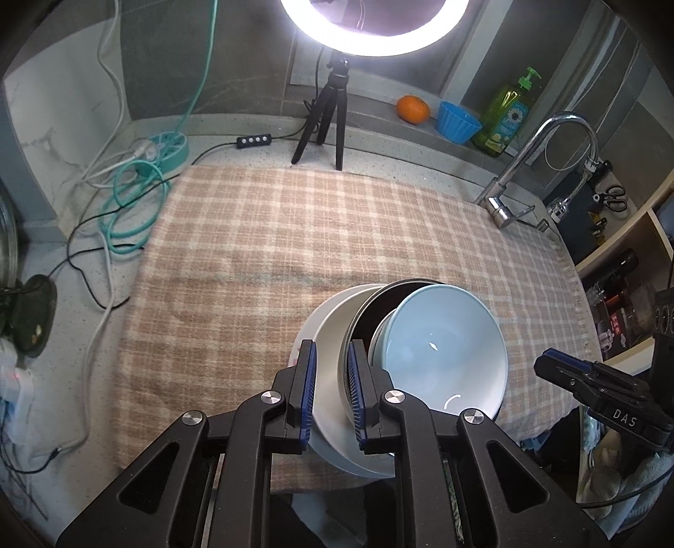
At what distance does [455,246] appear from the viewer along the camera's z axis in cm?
38.7

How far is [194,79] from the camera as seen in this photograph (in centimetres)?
33.4

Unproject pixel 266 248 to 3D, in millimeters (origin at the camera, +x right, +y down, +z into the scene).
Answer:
(-78, -37, 300)

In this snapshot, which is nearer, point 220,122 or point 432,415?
point 432,415

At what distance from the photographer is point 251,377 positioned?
0.232 m

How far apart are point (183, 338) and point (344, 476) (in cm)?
21.6

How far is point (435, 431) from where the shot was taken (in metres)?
0.060

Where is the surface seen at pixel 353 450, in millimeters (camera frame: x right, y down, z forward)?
(17, 136, 175)

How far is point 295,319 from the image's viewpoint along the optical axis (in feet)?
0.887

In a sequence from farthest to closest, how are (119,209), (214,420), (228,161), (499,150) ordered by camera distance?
(499,150), (228,161), (119,209), (214,420)

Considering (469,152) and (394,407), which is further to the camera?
(469,152)

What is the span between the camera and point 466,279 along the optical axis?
358 mm

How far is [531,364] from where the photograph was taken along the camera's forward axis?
31.6 centimetres

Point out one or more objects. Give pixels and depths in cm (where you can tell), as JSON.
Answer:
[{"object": "blue cup", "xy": [457, 122], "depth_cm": 44.5}, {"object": "faucet", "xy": [498, 210], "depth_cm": 43.3}, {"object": "tripod", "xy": [329, 114], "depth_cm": 40.2}, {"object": "white flowered bowl", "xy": [333, 371]}, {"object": "light blue bowl", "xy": [447, 350], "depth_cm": 15.5}, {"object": "green soap bottle", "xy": [508, 114], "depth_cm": 41.3}]

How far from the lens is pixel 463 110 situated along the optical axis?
483 millimetres

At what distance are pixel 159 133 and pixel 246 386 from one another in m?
0.547

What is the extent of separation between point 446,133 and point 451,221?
0.817 feet

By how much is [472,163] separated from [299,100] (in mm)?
440
